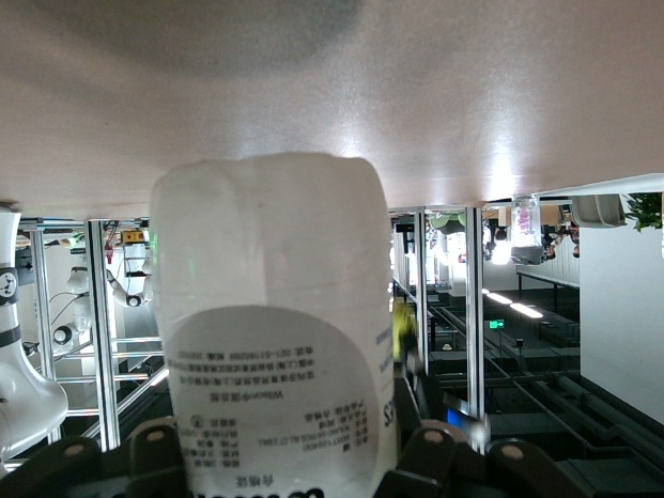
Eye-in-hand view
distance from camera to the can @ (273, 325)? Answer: 10.0 cm
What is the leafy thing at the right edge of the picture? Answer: It is a green plant.
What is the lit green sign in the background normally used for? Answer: It is normally used to show people the way to an exit.
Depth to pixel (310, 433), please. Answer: 10.1 cm
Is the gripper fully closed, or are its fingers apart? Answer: Its fingers are apart, with a white package between them.
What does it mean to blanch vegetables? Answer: Boil them briefly, then cool them in ice water.
